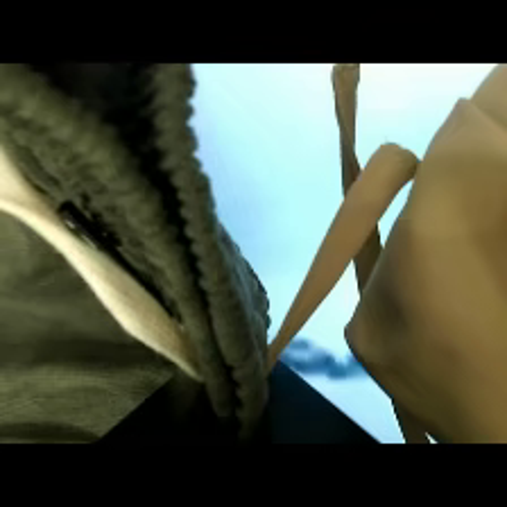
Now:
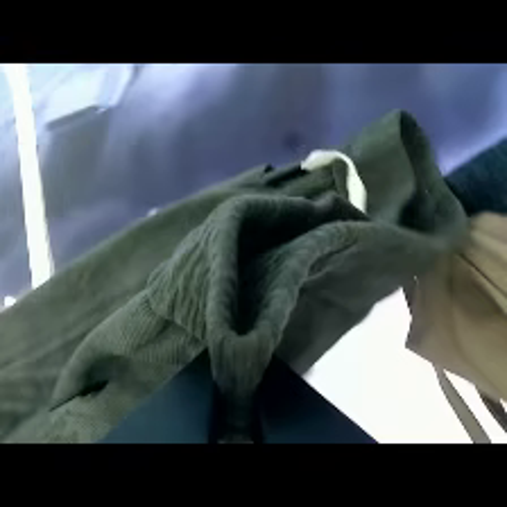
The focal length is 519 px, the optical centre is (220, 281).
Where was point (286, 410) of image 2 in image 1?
on the gripper
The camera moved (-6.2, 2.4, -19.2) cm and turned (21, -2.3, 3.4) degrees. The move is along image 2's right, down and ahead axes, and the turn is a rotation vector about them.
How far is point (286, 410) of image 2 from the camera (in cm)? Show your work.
Same point in image 1: it moves with the camera, so can't triangulate
Depth by eye ≈ 13.7 cm
